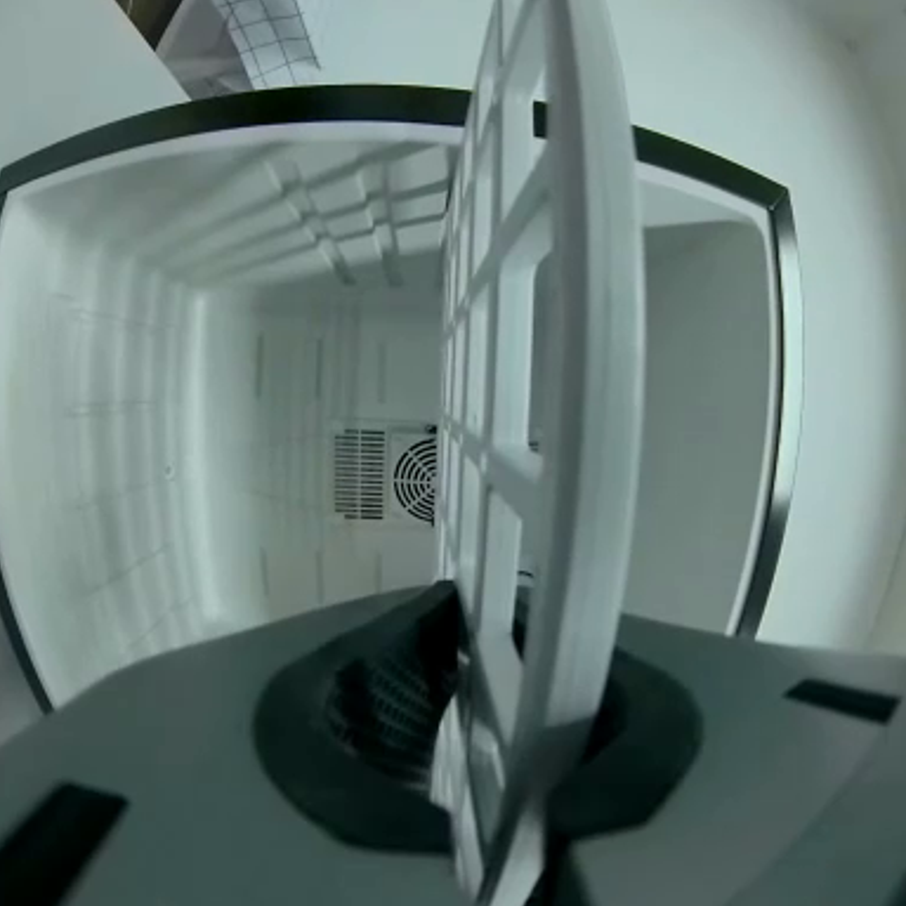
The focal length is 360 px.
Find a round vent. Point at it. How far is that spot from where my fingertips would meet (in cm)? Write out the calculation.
Where the fingertips would meet: pixel (484, 572), depth ≈ 11.0 cm
Round vent: pixel (418, 463), depth ≈ 32.9 cm
Ahead = object depth - fingertip depth = 32.9 - 11.0 = 21.9 cm
Right of the fingertips ≈ -4.7 cm
Down from the fingertips ≈ -0.2 cm
Straight-line distance = √(ahead² + right² + down²) = √(21.9² + (-4.7)² + (-0.2)²) = 22.4 cm
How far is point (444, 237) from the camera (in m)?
0.205
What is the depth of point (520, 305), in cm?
7.7
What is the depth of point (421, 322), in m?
0.327
